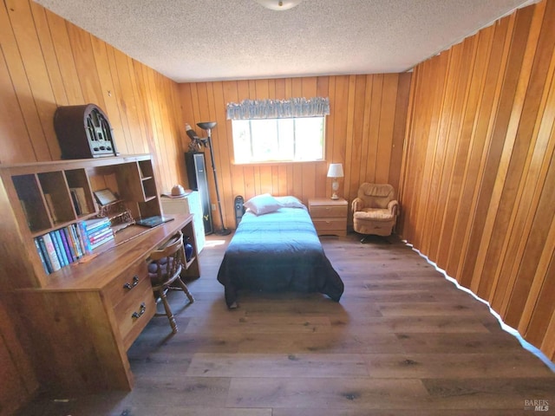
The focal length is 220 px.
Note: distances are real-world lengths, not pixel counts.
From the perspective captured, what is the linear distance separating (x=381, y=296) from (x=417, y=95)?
2704 millimetres

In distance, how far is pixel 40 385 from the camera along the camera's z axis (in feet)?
4.60

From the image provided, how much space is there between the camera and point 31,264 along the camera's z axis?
3.82 feet

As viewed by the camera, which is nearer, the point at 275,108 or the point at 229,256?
the point at 229,256

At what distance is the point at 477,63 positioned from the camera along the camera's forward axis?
2012 mm

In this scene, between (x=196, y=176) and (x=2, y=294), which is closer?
(x=2, y=294)

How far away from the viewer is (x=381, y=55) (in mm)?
2574

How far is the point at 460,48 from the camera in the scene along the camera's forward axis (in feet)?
7.27

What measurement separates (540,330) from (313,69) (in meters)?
3.44

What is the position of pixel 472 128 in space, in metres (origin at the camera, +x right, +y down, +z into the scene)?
(1.86, -0.76, 2.09)

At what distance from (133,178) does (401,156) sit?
12.1 ft

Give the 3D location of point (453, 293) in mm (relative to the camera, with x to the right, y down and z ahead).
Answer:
(1777, 864, 2207)

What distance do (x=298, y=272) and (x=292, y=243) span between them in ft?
0.92

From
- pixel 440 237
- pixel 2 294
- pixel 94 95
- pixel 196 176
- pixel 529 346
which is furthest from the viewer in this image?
pixel 196 176

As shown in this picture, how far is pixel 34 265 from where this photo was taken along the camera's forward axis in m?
1.17

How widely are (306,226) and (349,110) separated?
6.96ft

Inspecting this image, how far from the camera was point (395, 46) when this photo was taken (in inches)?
92.4

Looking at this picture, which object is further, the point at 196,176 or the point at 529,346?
the point at 196,176

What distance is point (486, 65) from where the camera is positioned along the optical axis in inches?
75.2

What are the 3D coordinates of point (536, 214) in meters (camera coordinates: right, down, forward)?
(1.81, 0.05, 1.53)

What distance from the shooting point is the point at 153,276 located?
5.89 ft

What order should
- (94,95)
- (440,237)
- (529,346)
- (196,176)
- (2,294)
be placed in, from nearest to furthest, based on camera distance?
(2,294)
(529,346)
(94,95)
(440,237)
(196,176)

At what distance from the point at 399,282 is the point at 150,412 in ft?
7.93
